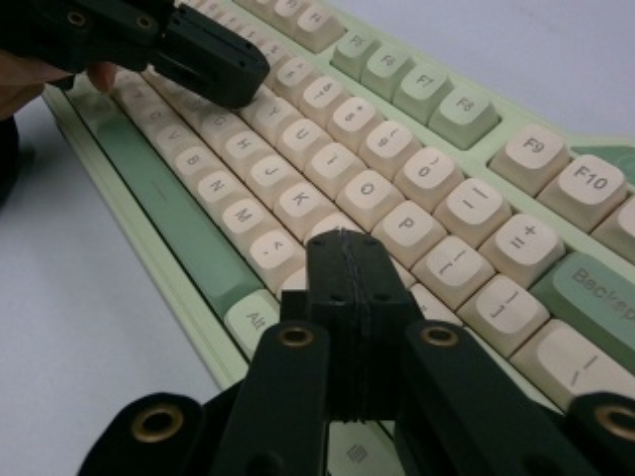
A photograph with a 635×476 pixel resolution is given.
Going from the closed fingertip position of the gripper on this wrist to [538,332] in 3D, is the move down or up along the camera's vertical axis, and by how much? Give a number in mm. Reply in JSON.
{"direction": "down", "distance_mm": 19}

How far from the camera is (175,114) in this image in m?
0.192

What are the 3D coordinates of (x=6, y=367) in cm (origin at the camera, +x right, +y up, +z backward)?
(-12.5, -5.2, -16.8)

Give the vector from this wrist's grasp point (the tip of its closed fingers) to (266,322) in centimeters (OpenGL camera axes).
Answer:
(-2.1, -1.9, -1.9)

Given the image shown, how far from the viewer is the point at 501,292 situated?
12.2cm

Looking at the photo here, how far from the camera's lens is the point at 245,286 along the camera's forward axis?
0.140 meters

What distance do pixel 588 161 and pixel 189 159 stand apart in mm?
139

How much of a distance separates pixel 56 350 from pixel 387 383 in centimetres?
15.2

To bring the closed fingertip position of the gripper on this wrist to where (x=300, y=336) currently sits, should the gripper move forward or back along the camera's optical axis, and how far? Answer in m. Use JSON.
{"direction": "back", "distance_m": 0.045}

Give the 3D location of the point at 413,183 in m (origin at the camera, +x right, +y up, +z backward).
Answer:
(0.032, 0.018, -0.144)

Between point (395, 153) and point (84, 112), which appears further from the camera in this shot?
point (84, 112)

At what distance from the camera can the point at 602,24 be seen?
0.217 m

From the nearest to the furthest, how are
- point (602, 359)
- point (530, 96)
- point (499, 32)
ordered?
point (602, 359) < point (530, 96) < point (499, 32)

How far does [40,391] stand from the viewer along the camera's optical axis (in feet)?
0.527

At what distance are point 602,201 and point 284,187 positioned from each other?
0.099m

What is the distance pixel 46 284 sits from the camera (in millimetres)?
187

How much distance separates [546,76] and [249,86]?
140mm

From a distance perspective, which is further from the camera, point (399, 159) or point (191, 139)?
point (191, 139)

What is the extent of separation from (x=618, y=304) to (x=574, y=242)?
2.2 centimetres

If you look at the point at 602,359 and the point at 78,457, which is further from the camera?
the point at 78,457

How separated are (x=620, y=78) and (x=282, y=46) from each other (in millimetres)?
152

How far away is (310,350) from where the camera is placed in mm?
62

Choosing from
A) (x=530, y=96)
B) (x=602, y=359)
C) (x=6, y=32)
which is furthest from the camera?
(x=530, y=96)

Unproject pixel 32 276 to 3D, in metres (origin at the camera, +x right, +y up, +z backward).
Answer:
(-0.129, -0.018, -0.190)

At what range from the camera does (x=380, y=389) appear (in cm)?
7.4

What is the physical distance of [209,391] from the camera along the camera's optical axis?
0.151 meters

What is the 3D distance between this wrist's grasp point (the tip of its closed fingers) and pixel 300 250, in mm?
33
